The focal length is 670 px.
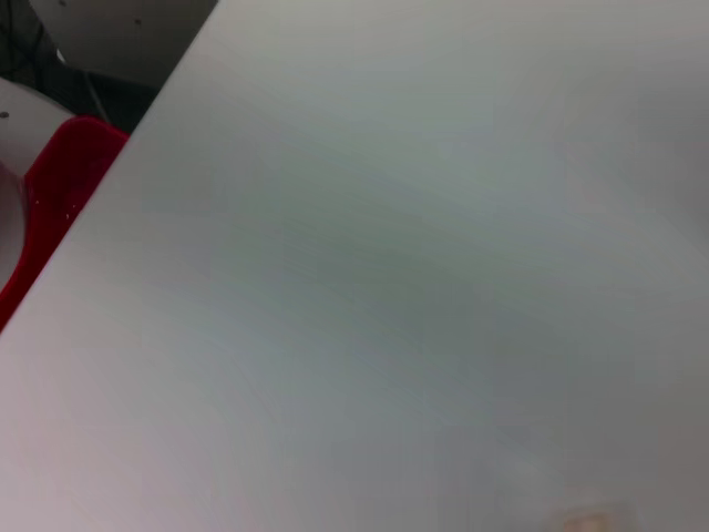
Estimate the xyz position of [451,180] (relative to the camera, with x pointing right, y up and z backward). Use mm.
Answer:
(32, 31, -235)

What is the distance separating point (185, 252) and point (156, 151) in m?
0.038

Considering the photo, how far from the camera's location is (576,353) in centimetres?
22.1

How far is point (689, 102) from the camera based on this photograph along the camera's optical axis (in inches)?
9.84

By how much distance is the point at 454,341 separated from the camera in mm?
219

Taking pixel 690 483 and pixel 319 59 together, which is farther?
pixel 319 59

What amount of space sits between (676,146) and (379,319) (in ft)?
0.414

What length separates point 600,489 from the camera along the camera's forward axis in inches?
8.24

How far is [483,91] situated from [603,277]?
0.261 feet

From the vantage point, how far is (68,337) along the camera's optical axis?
0.210m

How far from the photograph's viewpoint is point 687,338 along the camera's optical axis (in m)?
0.225

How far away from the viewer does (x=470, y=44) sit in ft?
0.827

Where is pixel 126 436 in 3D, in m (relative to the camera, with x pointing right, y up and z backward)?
(-0.070, -0.050, -0.203)

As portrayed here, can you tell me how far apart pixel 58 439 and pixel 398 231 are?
12.4 cm

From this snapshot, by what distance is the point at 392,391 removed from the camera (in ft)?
0.698

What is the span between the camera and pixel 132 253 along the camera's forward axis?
8.62 inches

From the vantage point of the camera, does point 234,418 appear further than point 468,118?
No

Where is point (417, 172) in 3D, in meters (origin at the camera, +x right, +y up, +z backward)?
(0.020, 0.034, -0.235)

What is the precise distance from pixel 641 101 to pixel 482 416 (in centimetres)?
13.1

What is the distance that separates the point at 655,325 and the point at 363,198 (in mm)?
106
